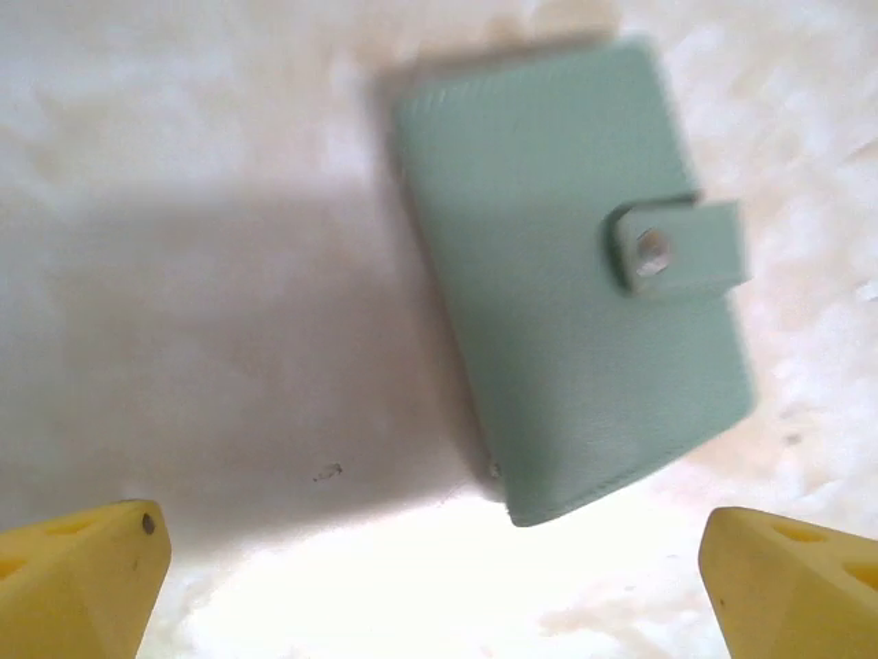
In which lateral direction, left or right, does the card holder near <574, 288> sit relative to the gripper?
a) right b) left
a)
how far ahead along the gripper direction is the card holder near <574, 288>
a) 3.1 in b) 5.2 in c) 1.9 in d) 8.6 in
c)
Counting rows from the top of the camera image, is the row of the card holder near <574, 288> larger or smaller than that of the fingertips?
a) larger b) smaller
b)
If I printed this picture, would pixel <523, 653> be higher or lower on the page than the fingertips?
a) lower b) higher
a)
